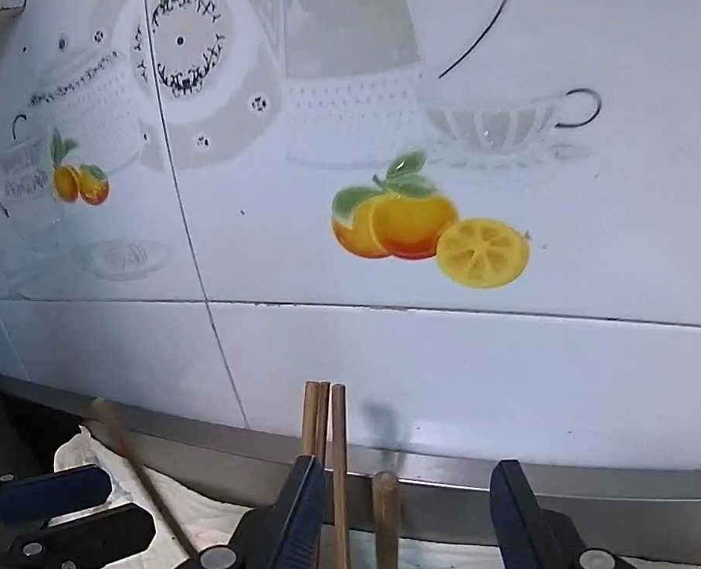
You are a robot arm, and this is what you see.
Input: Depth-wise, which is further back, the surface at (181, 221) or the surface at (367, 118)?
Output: surface at (181, 221)
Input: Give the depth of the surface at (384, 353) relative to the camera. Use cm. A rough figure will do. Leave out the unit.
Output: 27
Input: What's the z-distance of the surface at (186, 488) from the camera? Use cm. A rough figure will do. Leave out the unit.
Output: 37
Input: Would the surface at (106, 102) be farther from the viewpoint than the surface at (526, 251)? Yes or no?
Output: yes
